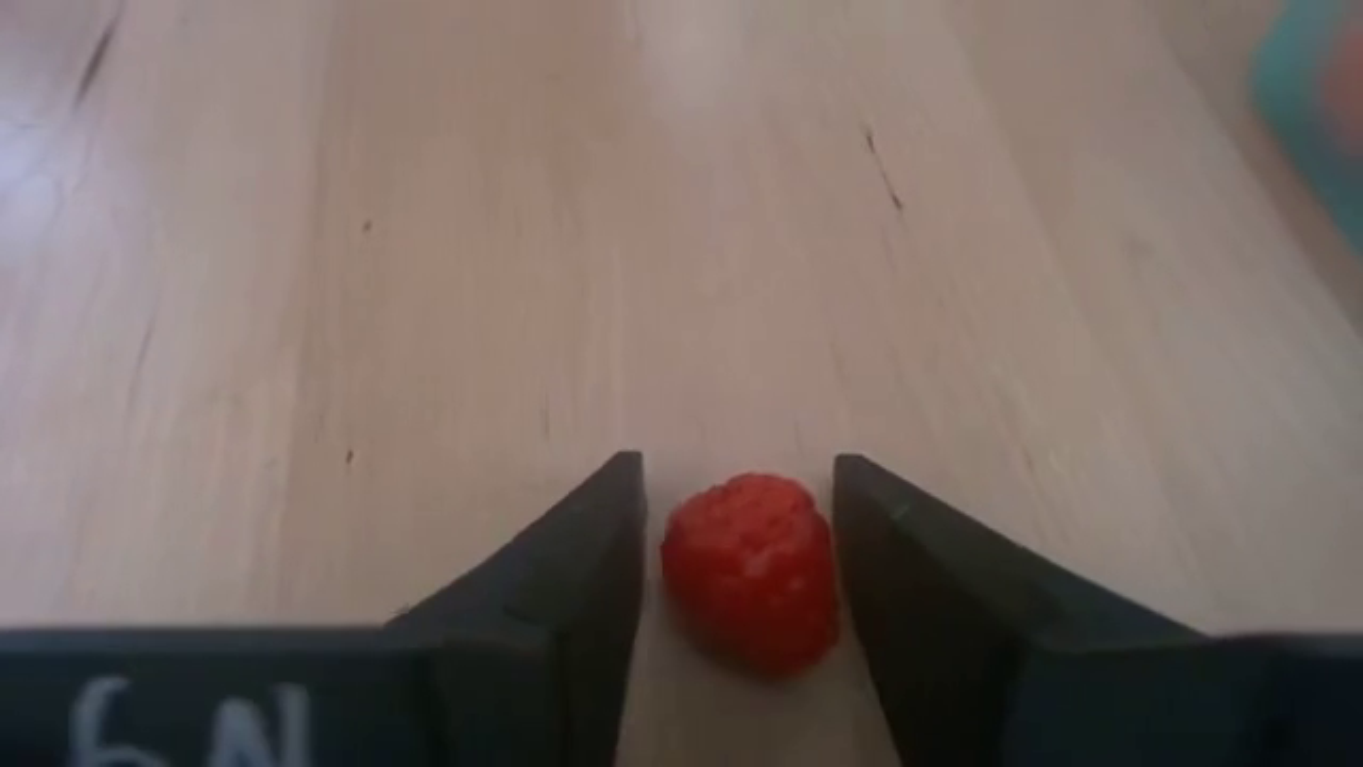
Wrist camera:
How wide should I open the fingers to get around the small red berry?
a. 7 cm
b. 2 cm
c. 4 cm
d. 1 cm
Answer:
b
